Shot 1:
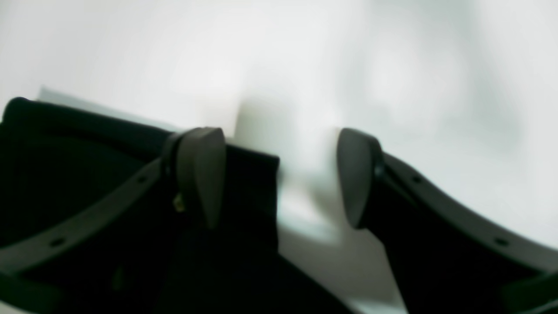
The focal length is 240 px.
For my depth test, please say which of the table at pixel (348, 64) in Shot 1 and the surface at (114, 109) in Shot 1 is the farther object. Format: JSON {"answer": "surface at (114, 109) in Shot 1"}
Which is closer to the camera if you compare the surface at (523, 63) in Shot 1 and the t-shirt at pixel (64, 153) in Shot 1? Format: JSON {"answer": "surface at (523, 63) in Shot 1"}
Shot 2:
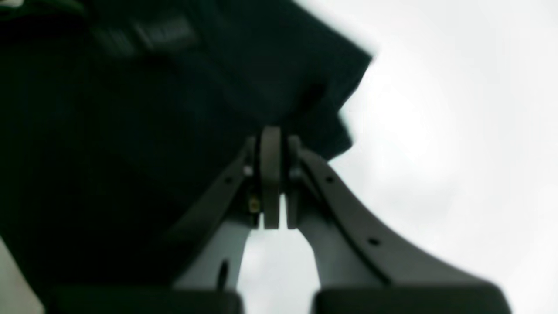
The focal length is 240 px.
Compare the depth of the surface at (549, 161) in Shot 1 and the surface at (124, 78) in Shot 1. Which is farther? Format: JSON {"answer": "surface at (124, 78) in Shot 1"}
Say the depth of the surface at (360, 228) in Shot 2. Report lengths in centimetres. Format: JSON {"answer_cm": 6.2}
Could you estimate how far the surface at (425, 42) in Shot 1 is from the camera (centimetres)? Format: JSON {"answer_cm": 13.1}
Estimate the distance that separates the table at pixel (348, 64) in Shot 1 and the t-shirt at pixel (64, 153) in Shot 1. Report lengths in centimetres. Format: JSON {"answer_cm": 18.3}
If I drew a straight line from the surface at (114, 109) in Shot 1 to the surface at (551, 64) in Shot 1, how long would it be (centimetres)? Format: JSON {"answer_cm": 27.9}
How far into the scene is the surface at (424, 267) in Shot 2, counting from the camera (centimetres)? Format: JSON {"answer_cm": 5.0}
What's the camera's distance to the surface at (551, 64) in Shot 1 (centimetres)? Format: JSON {"answer_cm": 11.7}
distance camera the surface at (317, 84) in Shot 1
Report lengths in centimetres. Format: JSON {"answer_cm": 14.7}
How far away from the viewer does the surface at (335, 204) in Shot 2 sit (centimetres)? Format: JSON {"answer_cm": 7.1}
